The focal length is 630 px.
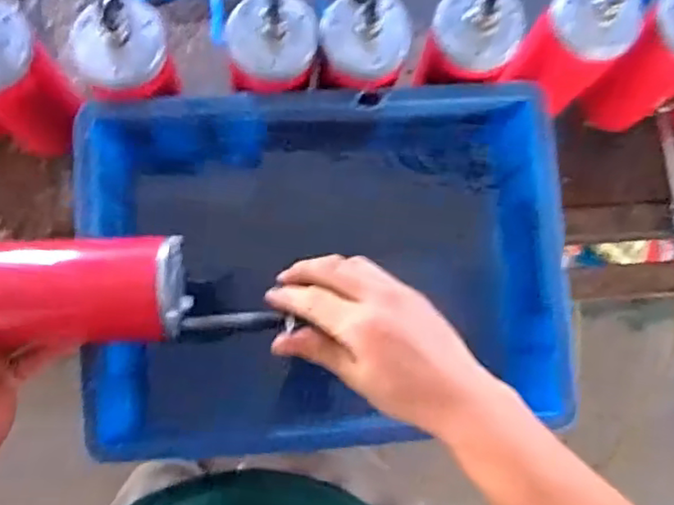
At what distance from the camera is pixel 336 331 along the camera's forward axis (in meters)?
0.432

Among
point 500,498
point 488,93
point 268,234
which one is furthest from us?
point 268,234

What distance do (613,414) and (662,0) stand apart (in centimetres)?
130.0

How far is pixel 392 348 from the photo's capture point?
0.420 metres

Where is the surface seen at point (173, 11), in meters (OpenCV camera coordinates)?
(-0.176, -0.257, 0.686)

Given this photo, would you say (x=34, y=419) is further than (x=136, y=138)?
Yes

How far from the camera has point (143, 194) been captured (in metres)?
0.570

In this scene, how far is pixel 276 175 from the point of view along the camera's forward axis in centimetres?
60.4

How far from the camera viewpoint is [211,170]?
0.585 meters

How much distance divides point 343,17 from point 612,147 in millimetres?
365

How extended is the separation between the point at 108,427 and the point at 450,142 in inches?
15.46

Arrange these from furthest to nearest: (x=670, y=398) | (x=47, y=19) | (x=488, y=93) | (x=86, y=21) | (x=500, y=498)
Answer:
1. (x=670, y=398)
2. (x=47, y=19)
3. (x=488, y=93)
4. (x=86, y=21)
5. (x=500, y=498)

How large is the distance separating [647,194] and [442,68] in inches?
11.76

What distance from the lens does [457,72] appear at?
567 millimetres

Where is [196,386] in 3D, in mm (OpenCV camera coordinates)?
(-133, 127, 581)

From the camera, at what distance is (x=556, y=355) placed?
1.728ft

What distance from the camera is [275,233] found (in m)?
0.620

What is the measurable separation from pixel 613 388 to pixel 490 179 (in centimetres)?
122.4

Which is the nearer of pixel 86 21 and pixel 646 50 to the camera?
pixel 86 21

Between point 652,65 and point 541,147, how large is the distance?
0.480 ft

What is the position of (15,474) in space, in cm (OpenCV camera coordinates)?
(-54.5, 37.6, 102.4)

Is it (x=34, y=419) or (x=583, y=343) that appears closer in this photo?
(x=34, y=419)

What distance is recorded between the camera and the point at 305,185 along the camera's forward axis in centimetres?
61.1
